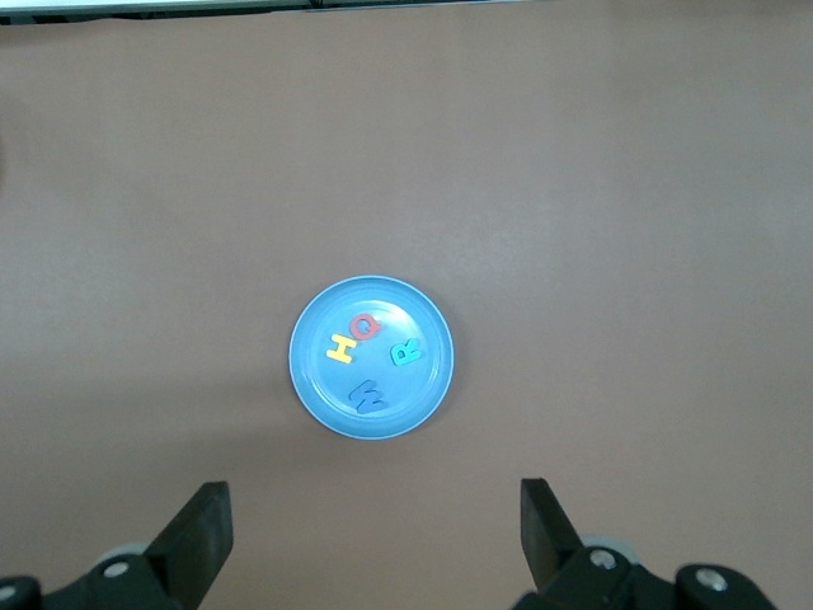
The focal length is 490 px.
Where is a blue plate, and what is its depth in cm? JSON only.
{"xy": [371, 356], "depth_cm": 60.8}
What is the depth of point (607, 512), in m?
0.62
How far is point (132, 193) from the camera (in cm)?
60.7
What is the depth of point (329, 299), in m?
0.60
